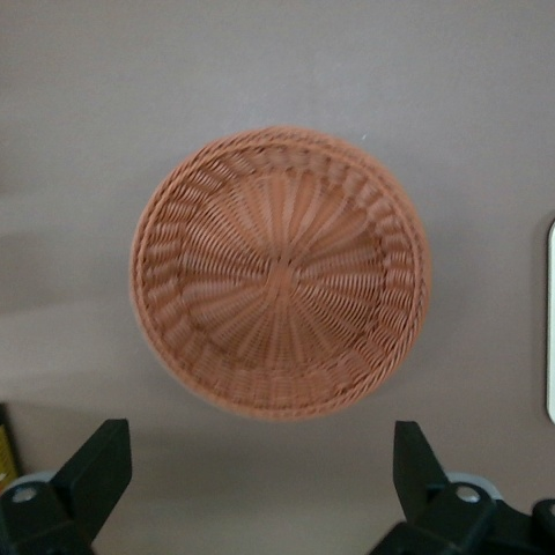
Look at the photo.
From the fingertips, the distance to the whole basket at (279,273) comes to 0.319 m.
